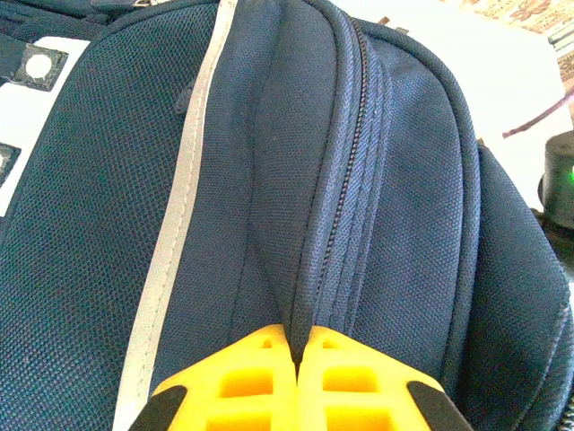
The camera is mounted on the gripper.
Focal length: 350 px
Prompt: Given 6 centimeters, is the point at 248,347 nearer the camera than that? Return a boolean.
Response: False

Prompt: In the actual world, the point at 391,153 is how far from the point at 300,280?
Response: My estimate is 5.7 centimeters.

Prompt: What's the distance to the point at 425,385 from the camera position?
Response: About 6.3 centimeters.

